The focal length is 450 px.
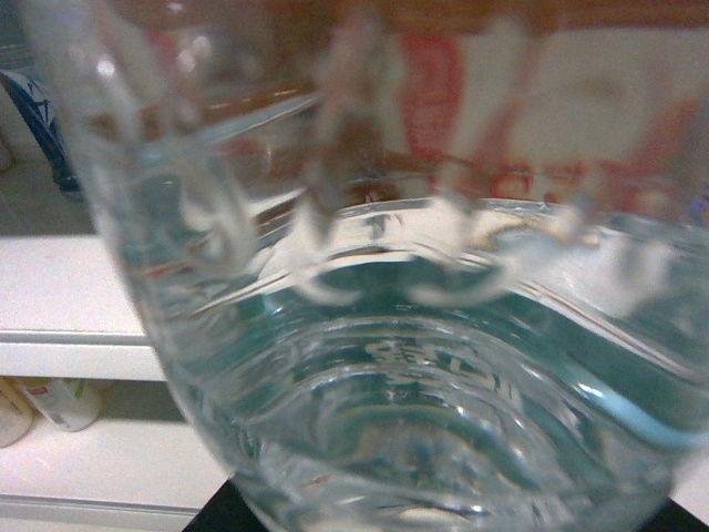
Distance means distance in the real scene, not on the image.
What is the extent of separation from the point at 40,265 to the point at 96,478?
1.018ft

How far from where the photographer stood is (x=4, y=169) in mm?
610

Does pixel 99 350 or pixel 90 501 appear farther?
pixel 90 501

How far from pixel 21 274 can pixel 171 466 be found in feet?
0.997

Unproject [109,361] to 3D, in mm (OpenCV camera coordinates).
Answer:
(-184, 61, 319)

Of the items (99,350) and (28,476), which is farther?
(28,476)

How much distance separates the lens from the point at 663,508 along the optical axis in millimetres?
74

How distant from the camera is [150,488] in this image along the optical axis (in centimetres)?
54.5

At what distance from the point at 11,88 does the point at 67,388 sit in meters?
0.359

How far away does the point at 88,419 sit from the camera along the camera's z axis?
1.974ft

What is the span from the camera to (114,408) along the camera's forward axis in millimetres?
644

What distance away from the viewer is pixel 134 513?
0.527 m

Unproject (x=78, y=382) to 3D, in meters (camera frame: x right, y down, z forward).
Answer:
(-0.380, 0.141, 0.586)

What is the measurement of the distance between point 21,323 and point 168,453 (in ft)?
1.004

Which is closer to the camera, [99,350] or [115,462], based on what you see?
[99,350]

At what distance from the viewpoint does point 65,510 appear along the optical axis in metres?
0.543

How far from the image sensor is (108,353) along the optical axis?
0.315 metres

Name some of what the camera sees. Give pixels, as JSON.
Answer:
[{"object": "water", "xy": [388, 366]}]
